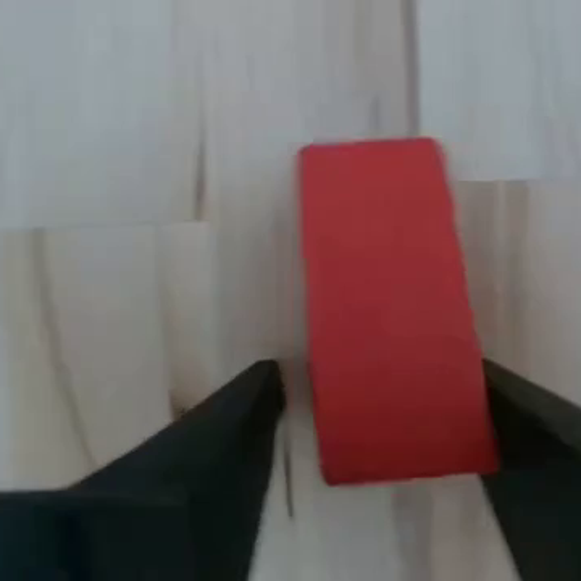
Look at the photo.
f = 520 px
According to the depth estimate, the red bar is 3.0 in from the camera.
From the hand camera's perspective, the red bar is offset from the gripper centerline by 1.1 in up.
